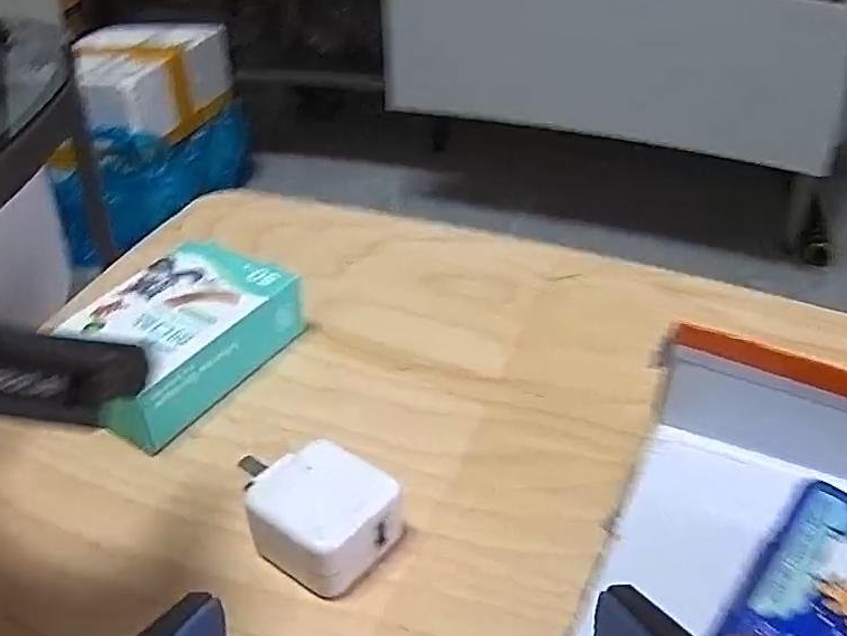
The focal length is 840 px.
- In the camera image, which way should you move to go from the blue packet located at 840,582 toward the white charger cube located at 326,515, right or left? Answer in JSON.
- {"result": "left"}
- Which way in the image should the blue packet located at 840,582 be dragged so it ends up nearer the white charger cube located at 326,515, right or left? Answer in JSON.
- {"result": "left"}
